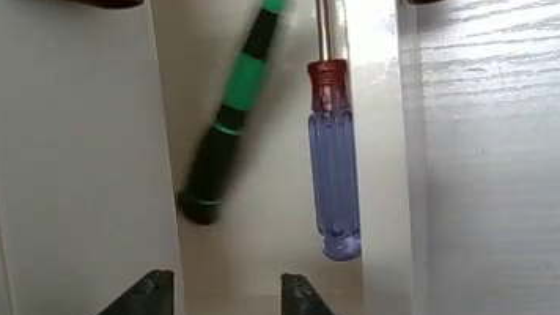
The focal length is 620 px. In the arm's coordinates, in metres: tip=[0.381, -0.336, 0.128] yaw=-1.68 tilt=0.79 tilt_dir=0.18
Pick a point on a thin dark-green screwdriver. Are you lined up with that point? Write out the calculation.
Thin dark-green screwdriver: pixel (232, 115)
Going straight down, the gripper lands at: (312, 222)
Error right in the image ≈ -0.032 m
Error up in the image ≈ 0.043 m
Image right, in the arm's axes = (cos(yaw), sin(yaw)) = (cos(-1.68), sin(-1.68)) = (-0.109, -0.994)
Image up, in the arm's axes = (-sin(yaw), cos(yaw)) = (0.994, -0.109)
Move = error right × image right + error up × image up = -0.032 × (-0.109, -0.994) + 0.043 × (0.994, -0.109) = (0.046, 0.027) m
New position = tip + move = (0.381, -0.336) + (0.046, 0.027) = (0.427, -0.309) m
Distance to move = √(0.046² + 0.027²) = 0.053 m
Lined up (within 0.02 m)? 0.053 ≥ 0.02, so no
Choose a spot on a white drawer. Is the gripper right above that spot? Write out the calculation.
White drawer: pixel (230, 22)
Going straight down, the gripper lands at: (312, 222)
Error right in the image ≈ -0.034 m
Error up in the image ≈ 0.080 m
Image right, in the arm's axes = (cos(yaw), sin(yaw)) = (cos(-1.68), sin(-1.68)) = (-0.109, -0.994)
Image up, in the arm's axes = (-sin(yaw), cos(yaw)) = (0.994, -0.109)
Move = error right × image right + error up × image up = -0.034 × (-0.109, -0.994) + 0.080 × (0.994, -0.109) = (0.083, 0.025) m
New position = tip + move = (0.381, -0.336) + (0.083, 0.025) = (0.464, -0.311) m
Distance to move = √(0.083² + 0.025²) = 0.087 m
Lined up (within 0.02 m)? 0.087 ≥ 0.02, so no
